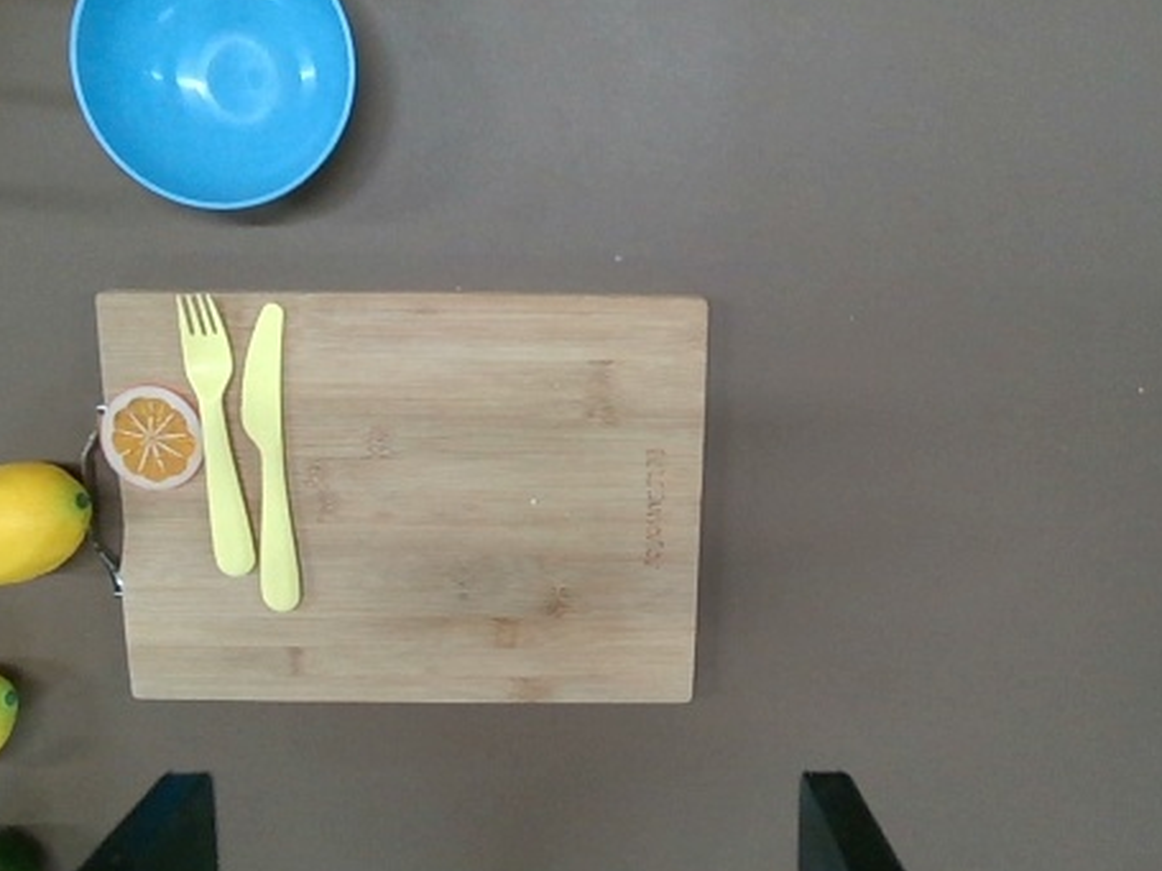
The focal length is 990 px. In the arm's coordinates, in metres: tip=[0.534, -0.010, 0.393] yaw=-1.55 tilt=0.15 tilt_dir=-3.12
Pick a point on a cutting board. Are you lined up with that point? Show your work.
Cutting board: pixel (494, 448)
Spot straight below the gripper: (552, 366)
Gap right in the image ≈ -0.033 m
Gap up in the image ≈ -0.045 m
Image right, in the arm's axes = (cos(yaw), sin(yaw)) = (cos(-1.55), sin(-1.55)) = (0.021, -1.000)
Image up, in the arm's axes = (-sin(yaw), cos(yaw)) = (1.000, 0.021)
Move = gap right · image right + gap up · image up = -0.033 · (0.021, -1.000) + (-0.045) · (1.000, 0.021) = (-0.046, 0.032) m
Goal = tip + move = (0.534, -0.010) + (-0.046, 0.032) = (0.488, 0.022) m
Length of the move = √((-0.046)² + 0.032²) = 0.056 m
Lined up (within 0.02 m)? 0.056 ≥ 0.02, so no
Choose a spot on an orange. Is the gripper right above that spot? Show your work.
Orange: pixel (146, 427)
Spot straight below the gripper: (552, 366)
Gap right in the image ≈ -0.222 m
Gap up in the image ≈ -0.028 m
Image right, in the arm's axes = (cos(yaw), sin(yaw)) = (cos(-1.55), sin(-1.55)) = (0.021, -1.000)
Image up, in the arm's axes = (-sin(yaw), cos(yaw)) = (1.000, 0.021)
Move = gap right · image right + gap up · image up = -0.222 · (0.021, -1.000) + (-0.028) · (1.000, 0.021) = (-0.033, 0.221) m
Goal = tip + move = (0.534, -0.010) + (-0.033, 0.221) = (0.501, 0.211) m
Length of the move = √((-0.033)² + 0.221²) = 0.223 m
Lined up (within 0.02 m)? 0.223 ≥ 0.02, so no
